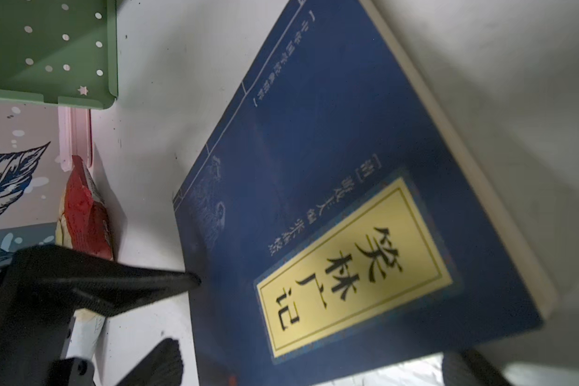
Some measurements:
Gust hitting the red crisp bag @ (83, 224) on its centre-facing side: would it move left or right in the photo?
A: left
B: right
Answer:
A
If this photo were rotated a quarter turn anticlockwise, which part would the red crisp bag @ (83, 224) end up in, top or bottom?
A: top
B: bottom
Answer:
B
